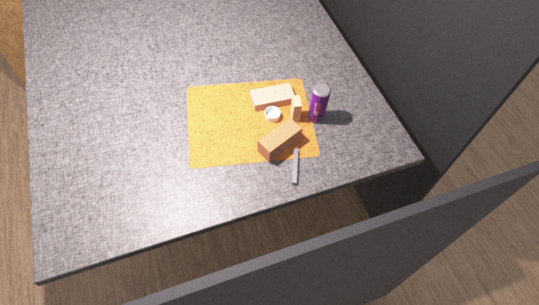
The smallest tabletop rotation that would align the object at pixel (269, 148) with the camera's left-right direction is 42 deg.
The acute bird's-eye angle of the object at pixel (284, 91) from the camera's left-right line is 16 deg.
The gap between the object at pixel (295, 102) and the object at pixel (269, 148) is 28 millimetres.
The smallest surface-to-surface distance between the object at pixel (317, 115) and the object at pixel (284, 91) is 59 millimetres.
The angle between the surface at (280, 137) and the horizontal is 0 deg.
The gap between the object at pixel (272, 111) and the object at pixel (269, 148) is 43 millimetres.
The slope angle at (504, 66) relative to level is 90 deg.
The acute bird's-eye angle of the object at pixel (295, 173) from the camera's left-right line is 85 deg.
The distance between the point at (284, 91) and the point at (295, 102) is 102 millimetres.
